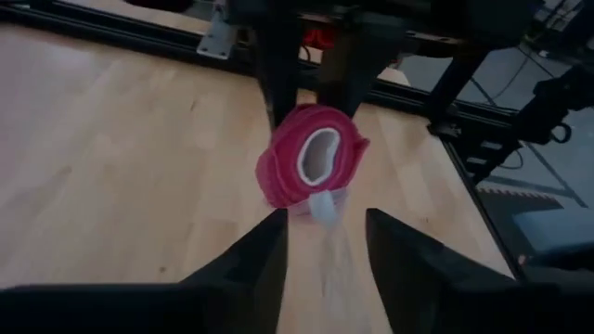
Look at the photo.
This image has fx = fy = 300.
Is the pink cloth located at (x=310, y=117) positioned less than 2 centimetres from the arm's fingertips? No
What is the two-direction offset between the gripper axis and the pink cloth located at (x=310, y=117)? Left by 0.5 centimetres / up by 3.3 centimetres
